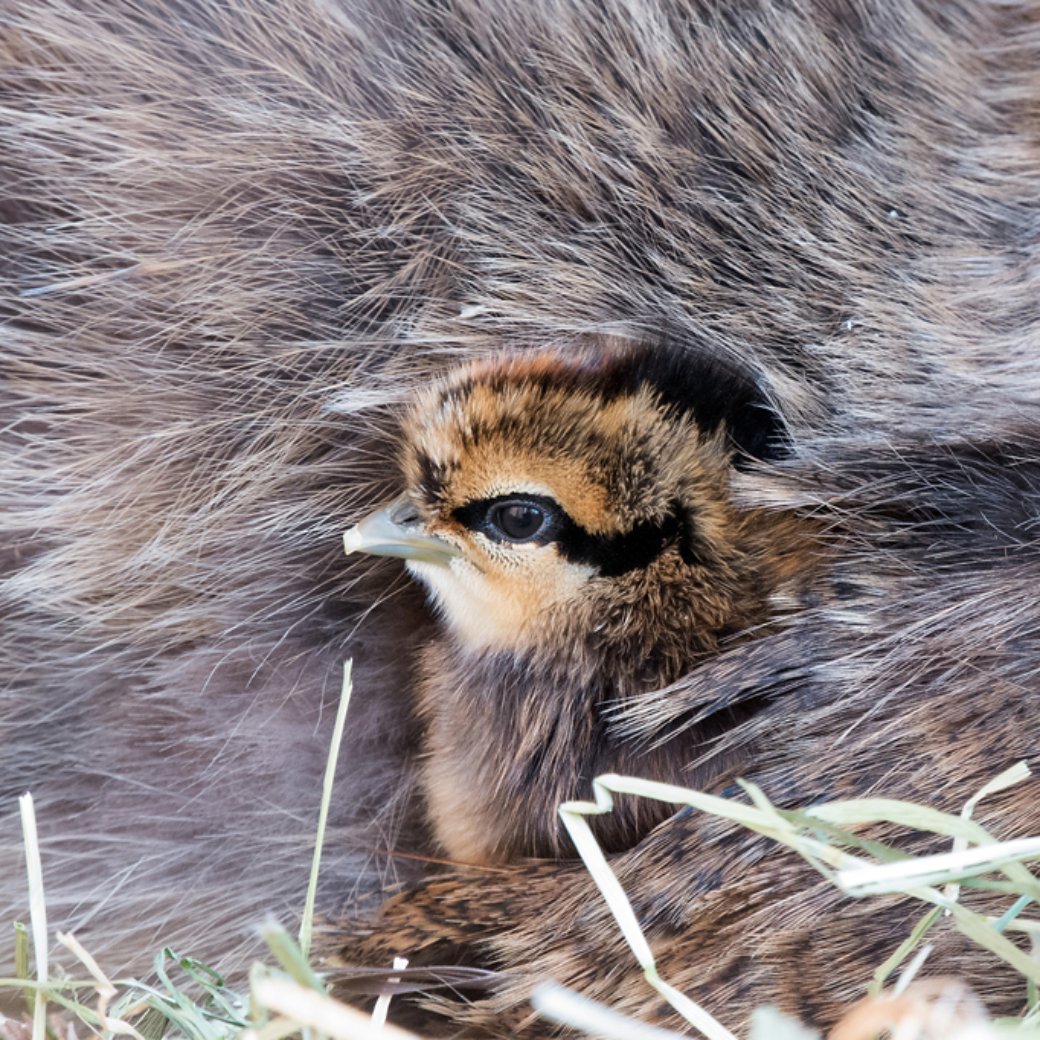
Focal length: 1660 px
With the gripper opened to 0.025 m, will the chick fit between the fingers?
no
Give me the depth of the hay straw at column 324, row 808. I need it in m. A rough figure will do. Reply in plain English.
0.18 m from the camera.
